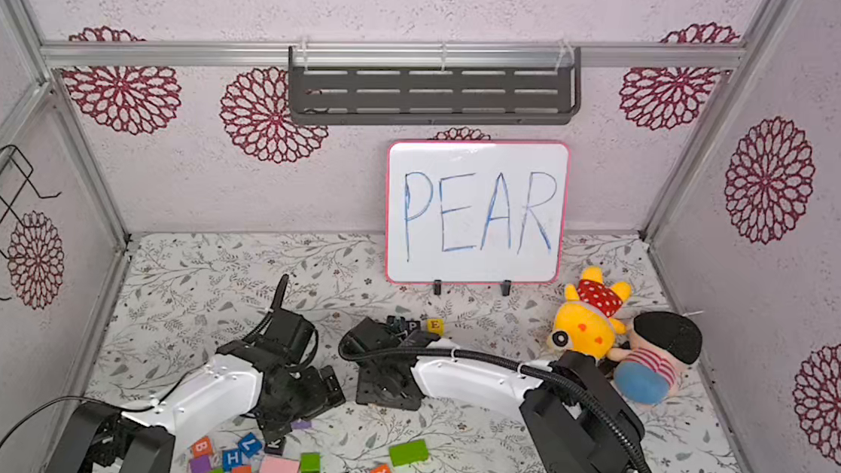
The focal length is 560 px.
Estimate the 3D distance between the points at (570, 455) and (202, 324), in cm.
75.5
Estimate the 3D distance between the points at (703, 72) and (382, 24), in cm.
58.3
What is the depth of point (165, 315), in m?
1.105
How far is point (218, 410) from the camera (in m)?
0.589
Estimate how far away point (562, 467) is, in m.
0.557
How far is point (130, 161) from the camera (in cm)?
112.3
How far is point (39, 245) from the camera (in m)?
0.986
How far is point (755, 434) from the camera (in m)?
0.968
